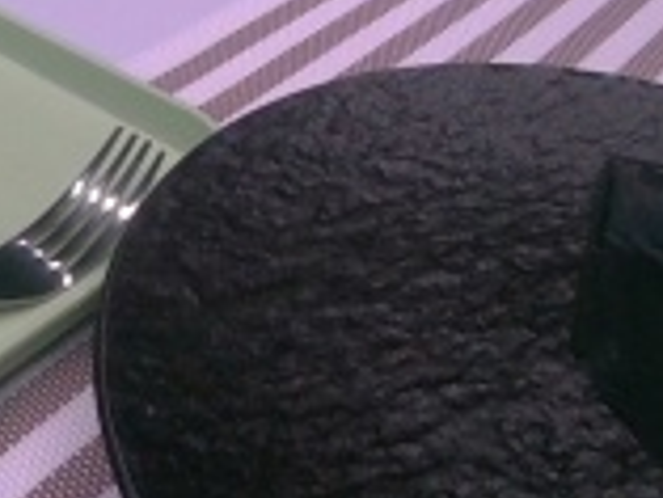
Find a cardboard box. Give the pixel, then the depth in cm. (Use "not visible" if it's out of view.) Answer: not visible
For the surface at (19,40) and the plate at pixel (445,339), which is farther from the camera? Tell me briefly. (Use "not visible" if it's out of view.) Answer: That's the surface at (19,40).
